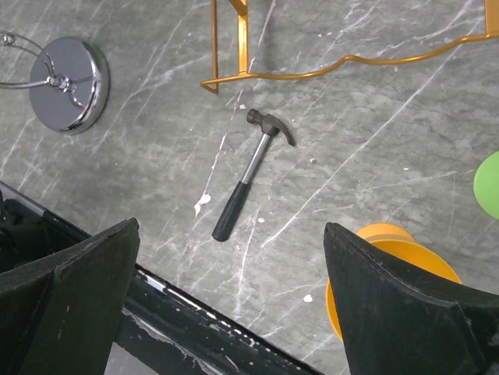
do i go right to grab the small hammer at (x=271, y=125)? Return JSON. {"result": true}
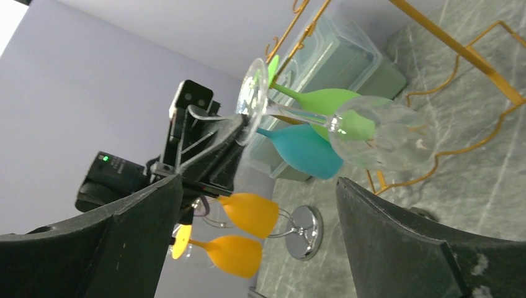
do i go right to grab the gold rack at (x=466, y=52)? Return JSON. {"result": true}
